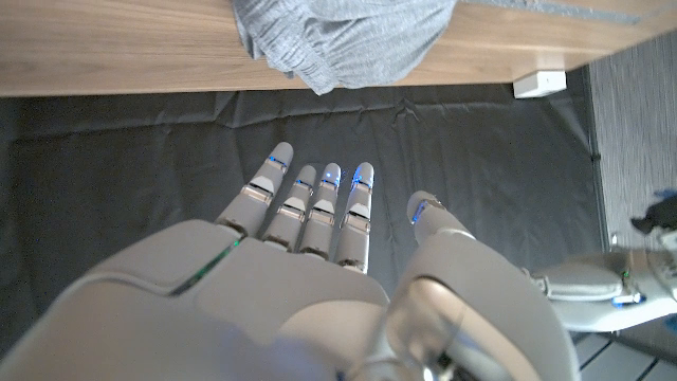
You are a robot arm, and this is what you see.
The surface at x=216, y=203 appears at a camera distance of 42.1 cm.
The surface at x=428, y=145 appears at a camera distance of 59.6 cm.
The surface at x=223, y=112 appears at a camera distance of 42.8 cm.
Relative to the camera, the surface at x=154, y=170 sits at a depth of 39.1 cm.
The camera is separated from the surface at x=306, y=138 by 47.9 cm.
Out of the surface at x=546, y=95 and the surface at x=214, y=84, the one further from the camera is the surface at x=546, y=95.
